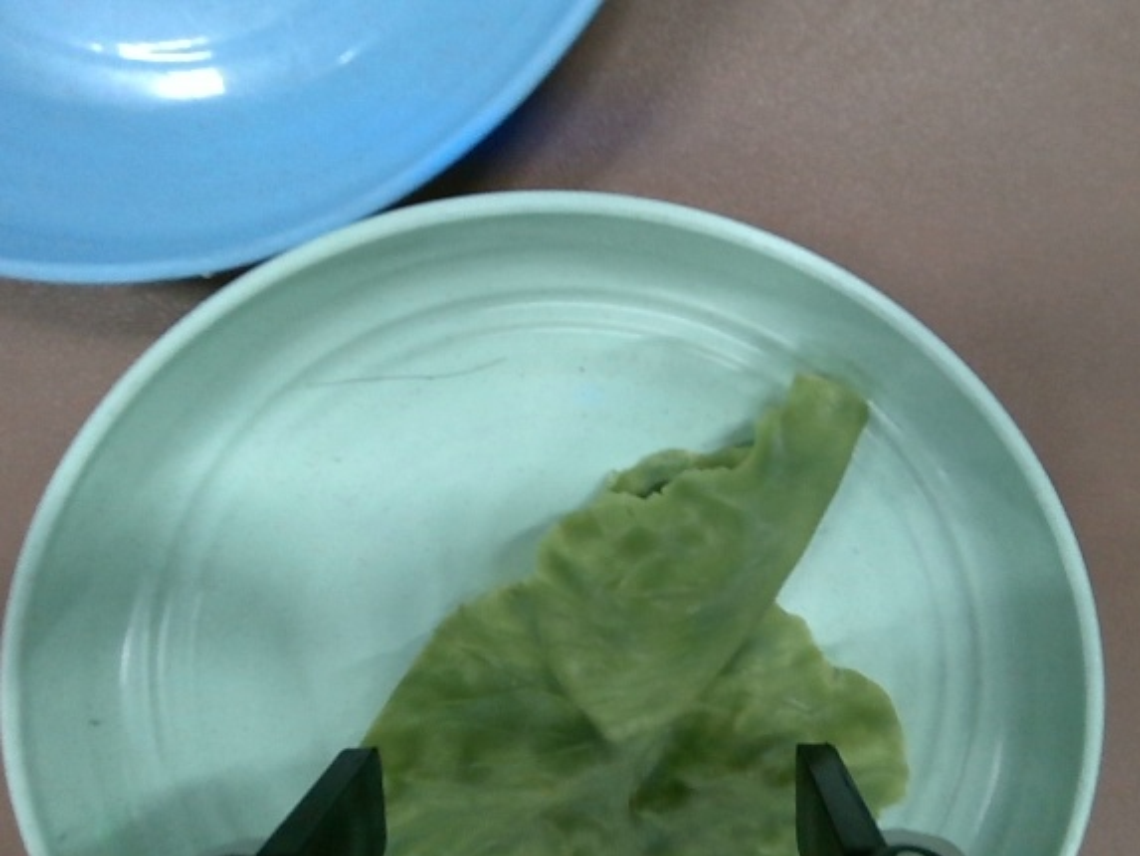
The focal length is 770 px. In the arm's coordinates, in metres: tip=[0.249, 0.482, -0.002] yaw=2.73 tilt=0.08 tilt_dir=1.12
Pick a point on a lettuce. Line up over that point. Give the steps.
Lettuce: pixel (639, 697)
Going straight down, the gripper lands at: (590, 761)
Offset right in the image ≈ 0.010 m
Offset up in the image ≈ 0.021 m
Image right, in the arm's axes = (cos(yaw), sin(yaw)) = (cos(2.73), sin(2.73)) = (-0.916, 0.400)
Image up, in the arm's axes = (-sin(yaw), cos(yaw)) = (-0.400, -0.916)
Move = offset right × image right + offset up × image up = 0.010 × (-0.916, 0.400) + 0.021 × (-0.400, -0.916) = (-0.018, -0.015) m
New position = tip + move = (0.249, 0.482) + (-0.018, -0.015) = (0.231, 0.467) m
Distance to move = √((-0.018)² + (-0.015)²) = 0.023 m
Lined up to begin with (within 0.02 m)? 0.023 ≥ 0.02, so no
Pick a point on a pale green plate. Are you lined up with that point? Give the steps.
Pale green plate: pixel (239, 397)
Going straight down, the gripper lands at: (590, 761)
Offset right in the image ≈ -0.060 m
Offset up in the image ≈ 0.080 m
Image right, in the arm's axes = (cos(yaw), sin(yaw)) = (cos(2.73), sin(2.73)) = (-0.916, 0.400)
Image up, in the arm's axes = (-sin(yaw), cos(yaw)) = (-0.400, -0.916)
Move = offset right × image right + offset up × image up = -0.060 × (-0.916, 0.400) + 0.080 × (-0.400, -0.916) = (0.023, -0.097) m
New position = tip + move = (0.249, 0.482) + (0.023, -0.097) = (0.272, 0.385) m
Distance to move = √(0.023² + (-0.097)²) = 0.100 m
Lined up (within 0.02 m)? 0.100 ≥ 0.02, so no
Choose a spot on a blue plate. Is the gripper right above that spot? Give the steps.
Blue plate: pixel (261, 100)
Going straight down, the gripper lands at: (590, 761)
Offset right in the image ≈ -0.057 m
Offset up in the image ≈ 0.132 m
Image right, in the arm's axes = (cos(yaw), sin(yaw)) = (cos(2.73), sin(2.73)) = (-0.916, 0.400)
Image up, in the arm's axes = (-sin(yaw), cos(yaw)) = (-0.400, -0.916)
Move = offset right × image right + offset up × image up = -0.057 × (-0.916, 0.400) + 0.132 × (-0.400, -0.916) = (-0.001, -0.144) m
New position = tip + move = (0.249, 0.482) + (-0.001, -0.144) = (0.248, 0.338) m
Distance to move = √((-0.001)² + (-0.144)²) = 0.144 m
Lined up (within 0.02 m)? 0.144 ≥ 0.02, so no
